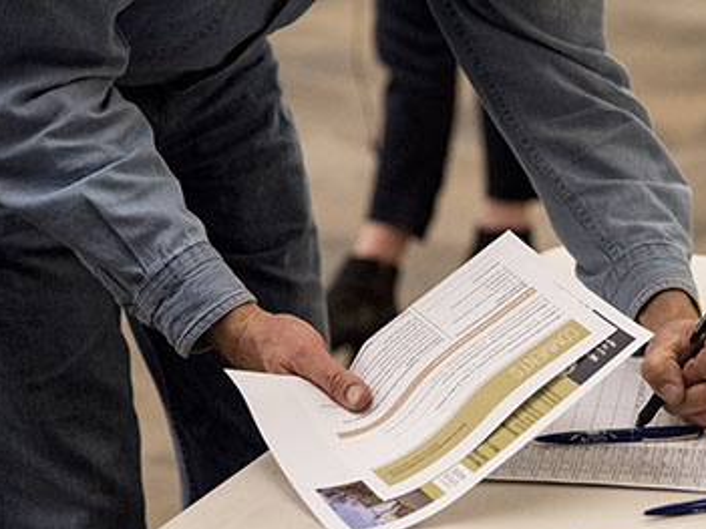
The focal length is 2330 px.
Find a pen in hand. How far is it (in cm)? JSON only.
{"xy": [692, 346], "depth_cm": 164.1}
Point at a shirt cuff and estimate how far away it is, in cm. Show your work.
Pixel: (190, 296)
Edge pixels: (155, 328), (224, 264)
Span in the image = √((224 − 155)² + (328 − 264)²) = 94 px
Physical span ≈ 6.5 cm
Depth = focal length × physical span / span in the image = 2330 × 6.5 / 94 = 161.1 cm
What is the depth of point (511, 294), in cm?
166.2
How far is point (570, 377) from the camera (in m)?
1.58
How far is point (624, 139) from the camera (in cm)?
183.3
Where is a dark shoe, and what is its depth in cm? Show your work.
Pixel: (361, 302)
Edge pixels: (338, 348), (379, 262)
Span in the image = √((379 − 338)² + (348 − 262)²) = 95 px
Physical span ≈ 13.1 cm
Depth = focal length × physical span / span in the image = 2330 × 13.1 / 95 = 321.3 cm
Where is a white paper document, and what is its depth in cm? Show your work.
Pixel: (443, 391)
Edge pixels: (290, 479), (596, 298)
Span in the image = √((596 − 290)² + (479 − 298)²) = 356 px
Physical span ≈ 24.5 cm
Depth = focal length × physical span / span in the image = 2330 × 24.5 / 356 = 160.4 cm
